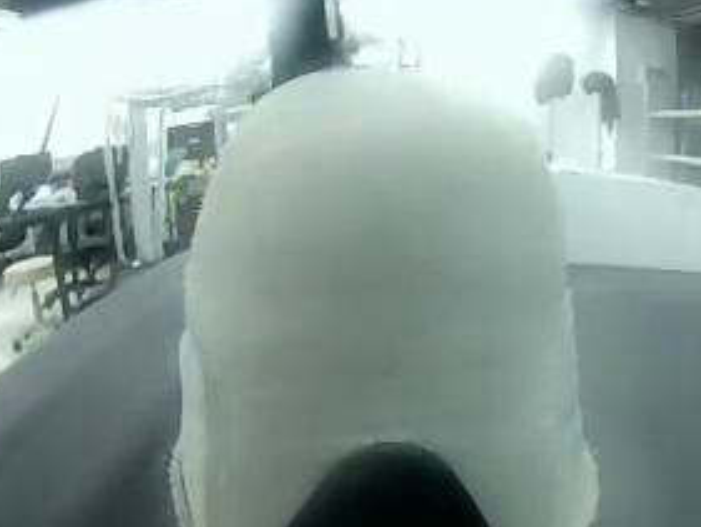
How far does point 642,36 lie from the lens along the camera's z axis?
4410mm

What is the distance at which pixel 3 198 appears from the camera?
14.034 ft

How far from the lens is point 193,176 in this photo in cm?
408.9

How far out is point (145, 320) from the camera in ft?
1.178

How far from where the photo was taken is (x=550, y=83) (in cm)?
449.8

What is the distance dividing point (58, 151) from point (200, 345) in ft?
16.274

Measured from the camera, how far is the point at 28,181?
4340 millimetres

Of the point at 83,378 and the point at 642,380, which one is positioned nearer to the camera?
the point at 642,380

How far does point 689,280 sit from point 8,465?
0.591 m

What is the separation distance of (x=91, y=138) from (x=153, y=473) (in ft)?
15.239

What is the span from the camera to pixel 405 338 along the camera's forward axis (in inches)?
3.27

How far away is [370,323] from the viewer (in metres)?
0.083

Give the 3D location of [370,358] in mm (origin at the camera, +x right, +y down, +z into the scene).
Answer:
(3, 15, 83)

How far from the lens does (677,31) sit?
4.371 m

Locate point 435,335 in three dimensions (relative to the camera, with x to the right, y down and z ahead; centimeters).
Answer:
(1.4, 1.1, 8.3)

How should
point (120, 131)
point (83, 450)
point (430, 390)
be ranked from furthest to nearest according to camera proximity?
1. point (120, 131)
2. point (83, 450)
3. point (430, 390)

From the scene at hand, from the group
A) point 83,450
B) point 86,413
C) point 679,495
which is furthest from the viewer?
point 86,413

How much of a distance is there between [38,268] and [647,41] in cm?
547.7

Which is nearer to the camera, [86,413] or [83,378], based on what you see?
[86,413]

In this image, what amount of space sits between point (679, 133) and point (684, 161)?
366 mm

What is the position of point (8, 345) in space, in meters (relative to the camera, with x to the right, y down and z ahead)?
(-1.971, 0.358, 2.551)

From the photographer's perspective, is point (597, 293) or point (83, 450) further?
point (597, 293)

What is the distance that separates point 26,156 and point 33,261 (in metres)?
2.348
